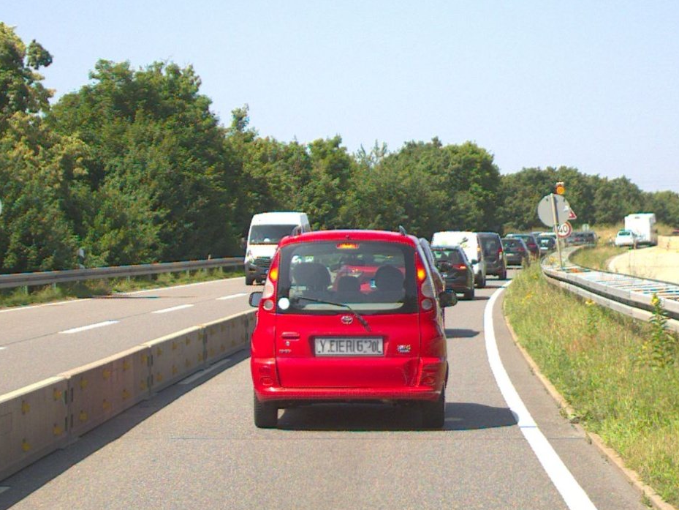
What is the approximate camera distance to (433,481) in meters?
16.3

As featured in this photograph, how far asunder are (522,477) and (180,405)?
24.8ft

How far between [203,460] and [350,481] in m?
1.69

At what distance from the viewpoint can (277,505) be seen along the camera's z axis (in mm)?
14777

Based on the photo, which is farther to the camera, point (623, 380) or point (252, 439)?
point (623, 380)

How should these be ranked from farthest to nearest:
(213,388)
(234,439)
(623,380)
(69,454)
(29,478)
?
1. (213,388)
2. (623,380)
3. (234,439)
4. (69,454)
5. (29,478)

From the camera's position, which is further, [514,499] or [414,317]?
[414,317]

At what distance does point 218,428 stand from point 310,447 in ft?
6.13

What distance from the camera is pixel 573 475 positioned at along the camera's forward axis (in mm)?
16685

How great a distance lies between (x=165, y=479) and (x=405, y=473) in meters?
1.63

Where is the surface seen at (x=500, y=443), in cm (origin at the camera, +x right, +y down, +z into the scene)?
(124, 144, 1931)

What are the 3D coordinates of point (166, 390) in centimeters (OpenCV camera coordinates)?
(-170, 132, 2451)

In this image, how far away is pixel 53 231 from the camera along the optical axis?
78.5 metres

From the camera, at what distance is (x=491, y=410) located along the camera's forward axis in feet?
76.3

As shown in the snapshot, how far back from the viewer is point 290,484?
1601 centimetres

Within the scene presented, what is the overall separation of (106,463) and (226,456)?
1054 millimetres

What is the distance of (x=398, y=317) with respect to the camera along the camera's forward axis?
20.2m

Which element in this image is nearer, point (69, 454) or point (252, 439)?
point (69, 454)

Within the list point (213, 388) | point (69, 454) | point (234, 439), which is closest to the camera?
point (69, 454)

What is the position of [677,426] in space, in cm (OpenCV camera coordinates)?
(247, 125, 1823)

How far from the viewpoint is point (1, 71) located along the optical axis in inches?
2637

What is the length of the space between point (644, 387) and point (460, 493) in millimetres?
6584

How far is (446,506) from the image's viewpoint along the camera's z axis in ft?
48.3
